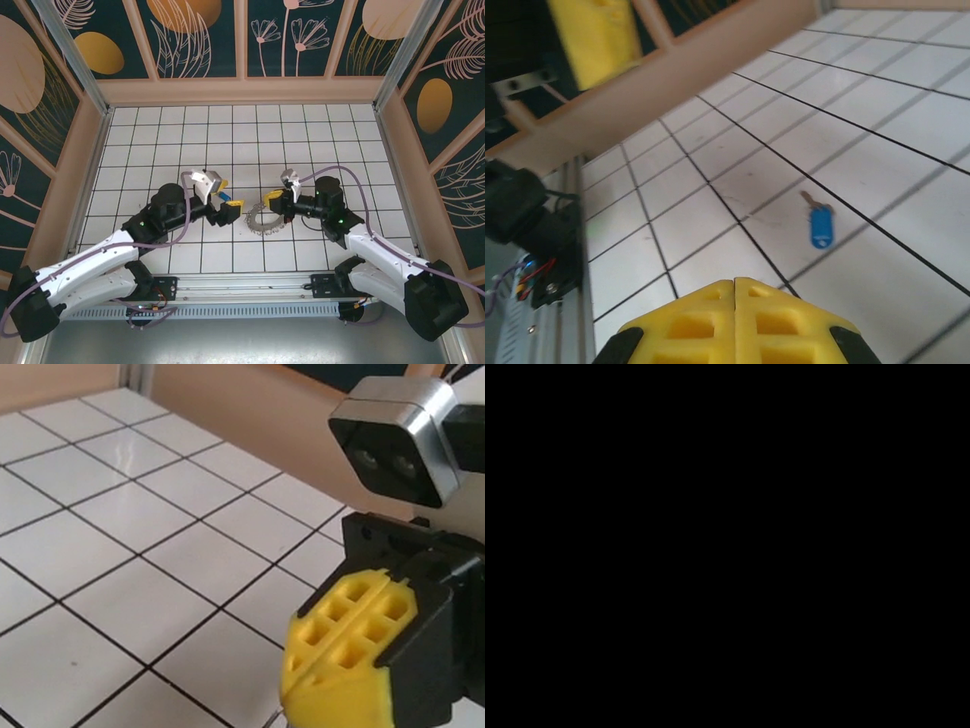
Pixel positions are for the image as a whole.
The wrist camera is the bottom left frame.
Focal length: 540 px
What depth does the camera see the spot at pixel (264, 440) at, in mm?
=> 816 millimetres.
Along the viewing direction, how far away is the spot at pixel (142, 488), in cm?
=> 62.3 centimetres.
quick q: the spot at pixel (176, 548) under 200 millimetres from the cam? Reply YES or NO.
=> NO.
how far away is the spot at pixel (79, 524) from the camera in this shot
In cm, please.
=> 53.9 centimetres.
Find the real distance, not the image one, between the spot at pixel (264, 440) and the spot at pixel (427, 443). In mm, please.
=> 653 millimetres.
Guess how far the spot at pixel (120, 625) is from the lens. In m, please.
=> 0.442 metres.
